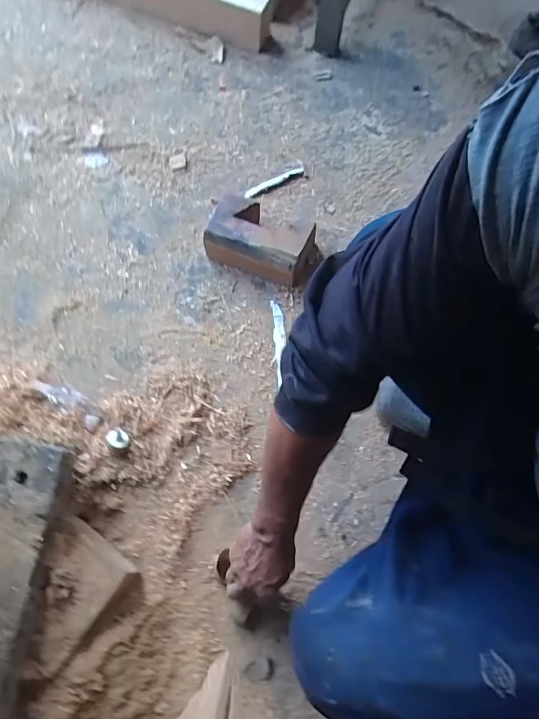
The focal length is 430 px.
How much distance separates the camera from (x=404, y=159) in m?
0.925

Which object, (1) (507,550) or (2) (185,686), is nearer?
(1) (507,550)

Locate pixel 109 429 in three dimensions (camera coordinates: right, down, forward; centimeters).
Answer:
(-26.8, 11.8, 69.0)

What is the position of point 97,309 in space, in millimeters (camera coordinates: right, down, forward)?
(-323, -90, 795)

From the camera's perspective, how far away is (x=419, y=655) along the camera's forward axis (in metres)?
0.347

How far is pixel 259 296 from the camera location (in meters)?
0.807

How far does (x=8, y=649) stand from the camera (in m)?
0.473

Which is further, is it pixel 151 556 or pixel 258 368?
pixel 258 368

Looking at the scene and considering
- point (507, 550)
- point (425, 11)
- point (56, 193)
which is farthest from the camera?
point (425, 11)

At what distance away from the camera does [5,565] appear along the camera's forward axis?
50.8 centimetres

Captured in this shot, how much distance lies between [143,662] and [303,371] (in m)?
0.497

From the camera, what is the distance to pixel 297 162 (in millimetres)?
930

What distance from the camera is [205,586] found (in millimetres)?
617

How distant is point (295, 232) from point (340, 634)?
628 millimetres

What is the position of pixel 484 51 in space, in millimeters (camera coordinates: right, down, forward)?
(444, -636, 1034)

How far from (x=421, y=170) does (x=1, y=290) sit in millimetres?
848

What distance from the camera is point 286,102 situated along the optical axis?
0.991 meters

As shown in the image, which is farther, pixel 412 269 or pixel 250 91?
pixel 250 91

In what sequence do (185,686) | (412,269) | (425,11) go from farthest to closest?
(425,11) > (185,686) > (412,269)

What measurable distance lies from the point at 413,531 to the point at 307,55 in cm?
102.4

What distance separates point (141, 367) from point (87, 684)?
0.482 meters

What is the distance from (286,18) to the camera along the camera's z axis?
103.8cm

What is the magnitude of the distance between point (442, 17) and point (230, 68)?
0.488 m
